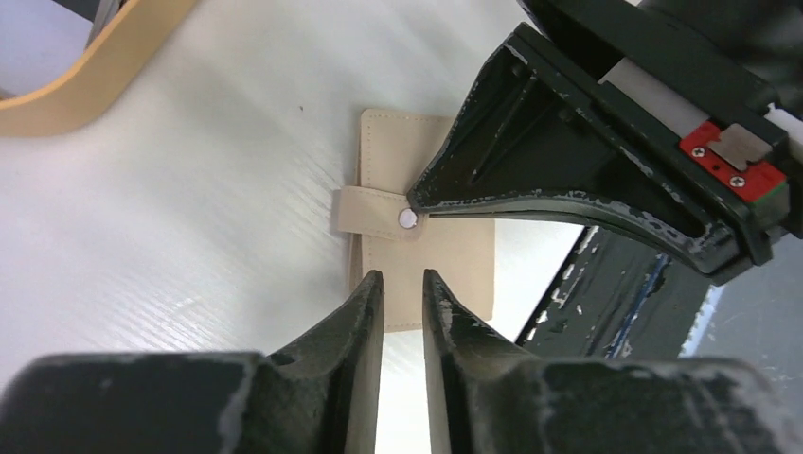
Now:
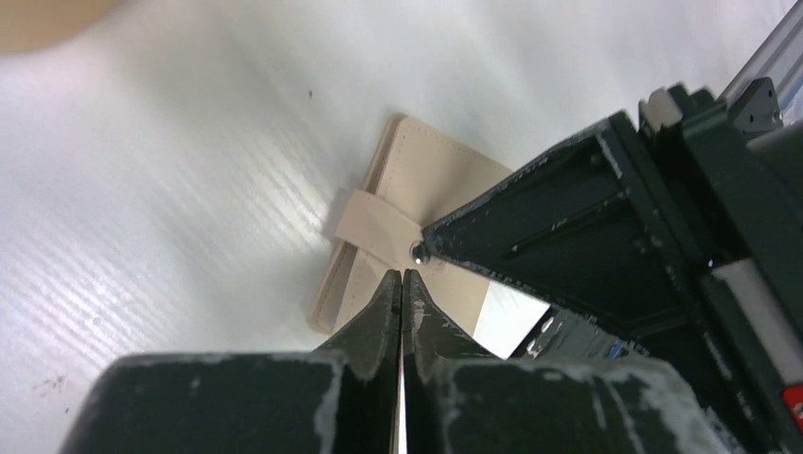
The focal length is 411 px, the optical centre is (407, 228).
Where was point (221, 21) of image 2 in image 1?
[217, 65]
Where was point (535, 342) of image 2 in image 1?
[559, 290]
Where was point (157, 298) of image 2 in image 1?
[212, 298]
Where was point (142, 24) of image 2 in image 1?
[158, 83]
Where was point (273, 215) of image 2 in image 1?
[291, 215]
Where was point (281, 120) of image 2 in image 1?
[282, 135]
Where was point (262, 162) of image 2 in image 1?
[273, 172]
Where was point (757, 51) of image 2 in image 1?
out of view
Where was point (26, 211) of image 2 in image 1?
[104, 246]
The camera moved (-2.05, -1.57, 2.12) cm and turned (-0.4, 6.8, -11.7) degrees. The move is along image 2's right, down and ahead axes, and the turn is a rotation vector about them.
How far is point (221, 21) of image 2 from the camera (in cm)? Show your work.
Same point in image 1: (217, 65)
Lens distortion: small
Corrected for the turn = (217, 65) rotated by (0.4, -6.8, 11.7) degrees = (195, 9)
Parallax in x = 195 - 221 = -26 px
Pixels from centre = 195 - 407 = -212 px
Depth = (focal length × move right - pixels from centre × move ahead) / parallax = (411 × (-2.05) - (-212) × 2.12) / (-26) = (-842.55 - (-449.44)) / (-26) = -393.11 / (-26) = 15.1 cm
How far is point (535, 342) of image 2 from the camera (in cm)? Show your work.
Same point in image 1: (559, 290)
Lens distortion: small
Corrected for the turn = (559, 290) rotated by (0.4, -6.8, 11.7) degrees = (491, 309)
Parallax in x = 491 - 535 = -44 px
Pixels from centre = 491 - 407 = 84 px
Depth = (focal length × move right - pixels from centre × move ahead) / parallax = (411 × (-2.05) - 84 × 2.12) / (-44) = (-842.55 - 178.08) / (-44) = -1020.63 / (-44) = 23.2 cm
